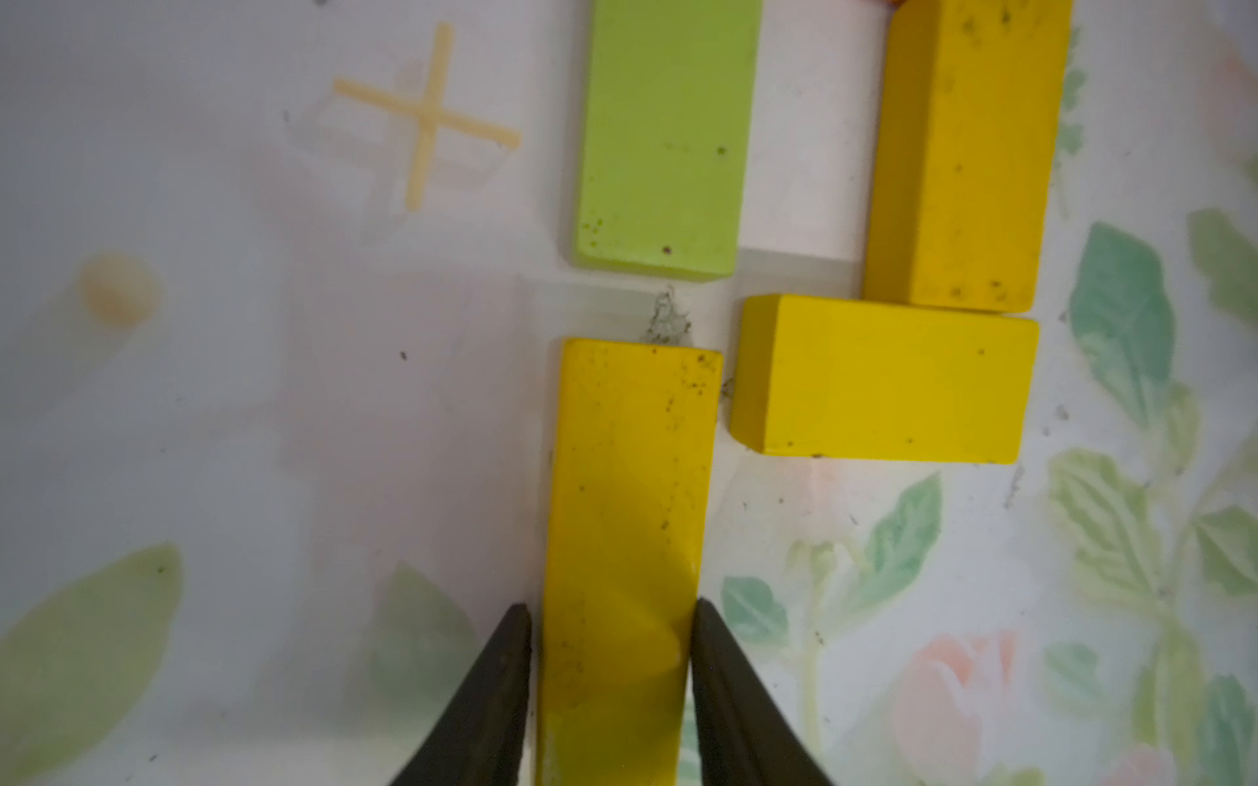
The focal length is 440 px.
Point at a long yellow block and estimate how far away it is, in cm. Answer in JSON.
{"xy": [629, 517], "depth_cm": 8.4}
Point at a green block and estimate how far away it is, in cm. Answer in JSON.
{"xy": [664, 137], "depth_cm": 7.7}
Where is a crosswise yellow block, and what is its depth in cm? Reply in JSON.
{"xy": [886, 381], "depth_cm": 8.9}
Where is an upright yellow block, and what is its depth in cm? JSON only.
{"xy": [960, 150], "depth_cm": 8.7}
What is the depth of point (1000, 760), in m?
0.124
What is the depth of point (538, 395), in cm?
9.3
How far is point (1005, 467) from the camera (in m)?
0.114
